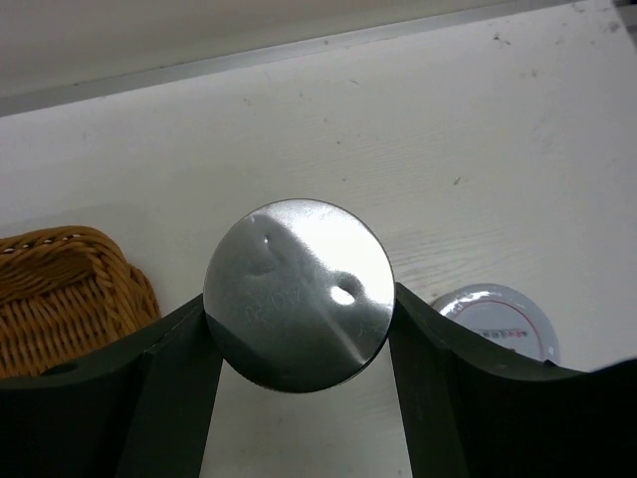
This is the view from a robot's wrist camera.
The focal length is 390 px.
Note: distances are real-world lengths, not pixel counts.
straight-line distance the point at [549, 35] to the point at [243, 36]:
269mm
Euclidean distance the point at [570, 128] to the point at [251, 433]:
339mm
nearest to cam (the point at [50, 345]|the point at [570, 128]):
The point at [50, 345]
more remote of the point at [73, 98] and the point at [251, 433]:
The point at [73, 98]
